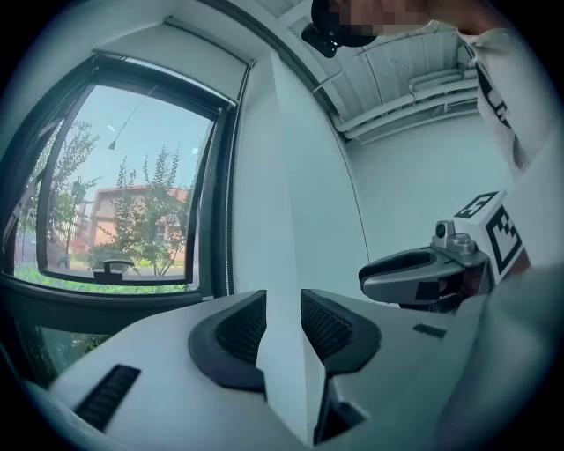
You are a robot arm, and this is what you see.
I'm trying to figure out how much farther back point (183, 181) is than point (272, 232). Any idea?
20.7 cm
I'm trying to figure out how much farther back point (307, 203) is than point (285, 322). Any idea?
6.6 cm
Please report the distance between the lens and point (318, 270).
25.6 cm
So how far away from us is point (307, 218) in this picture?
26.6 cm
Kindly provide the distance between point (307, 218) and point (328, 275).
14.5 cm
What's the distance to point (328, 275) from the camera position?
28.7 cm
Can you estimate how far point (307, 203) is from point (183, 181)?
51.8 cm
